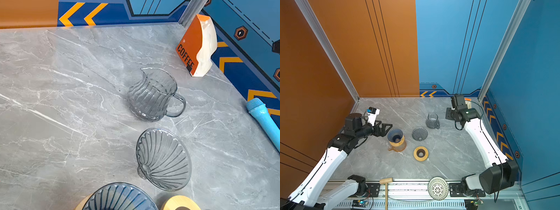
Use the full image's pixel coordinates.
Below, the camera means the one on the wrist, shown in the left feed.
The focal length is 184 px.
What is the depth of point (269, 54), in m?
0.638
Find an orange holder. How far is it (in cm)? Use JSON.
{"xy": [188, 49], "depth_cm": 63.0}
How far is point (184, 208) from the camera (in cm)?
35.4
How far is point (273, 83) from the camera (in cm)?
64.5
